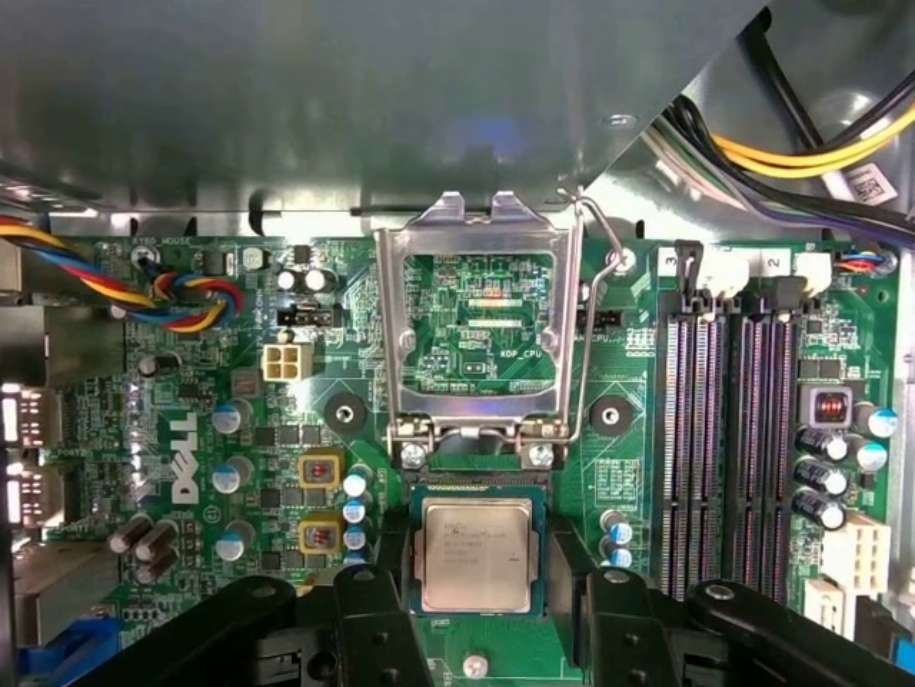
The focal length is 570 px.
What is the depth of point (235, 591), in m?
0.103
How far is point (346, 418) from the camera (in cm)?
16.0
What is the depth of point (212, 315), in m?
0.156
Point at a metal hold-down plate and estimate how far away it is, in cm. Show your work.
Pixel: (443, 229)
Opposite edges: (385, 324), (575, 312)
Size in the image = √((575 − 385)² + (324 − 312)²) = 190 px
Physical size ≈ 4.8 cm
Depth = focal length × physical size / size in the image = 570 × 4.8 / 190 = 14.4 cm
